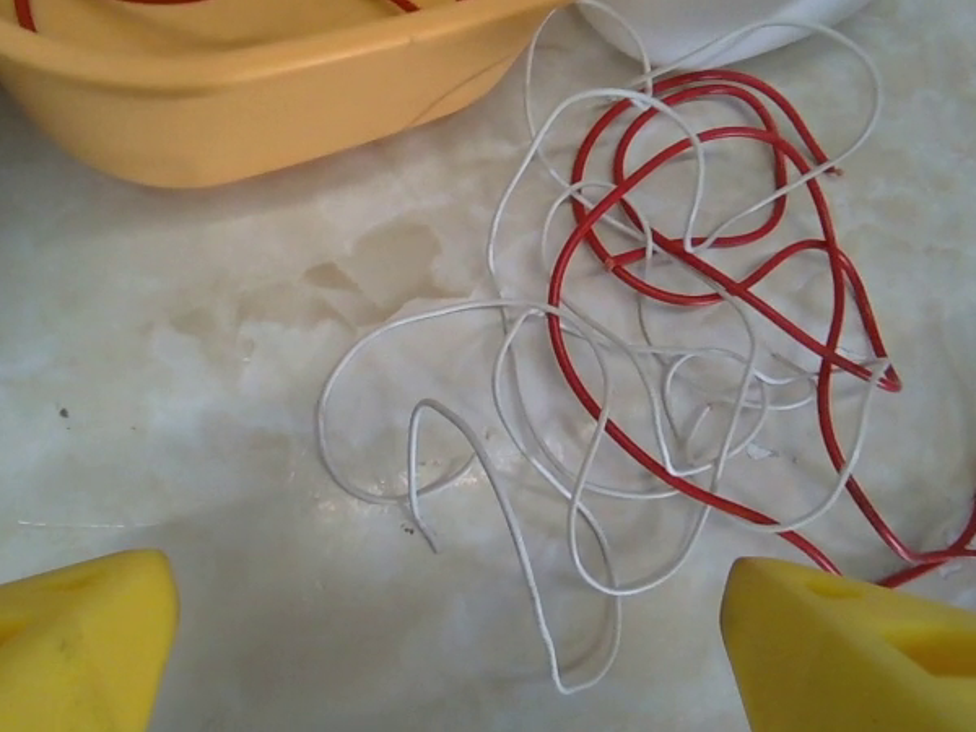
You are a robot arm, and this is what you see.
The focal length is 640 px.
With 4 cm more along my pointing direction, would I still be short of the orange bin at (280,72)? Format: JSON Answer: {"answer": true}
For the orange bin at (280,72), what's the left/right correction for the gripper, in centimetres? A rough figure will do. Format: JSON Use signs: + is right. Answer: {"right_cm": -3}
Relative to the claw's center line in the wrist camera, how far up or down is the orange bin at (280,72), in centimetres? A rough figure will do. Format: JSON Positive means down. Answer: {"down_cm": -7}
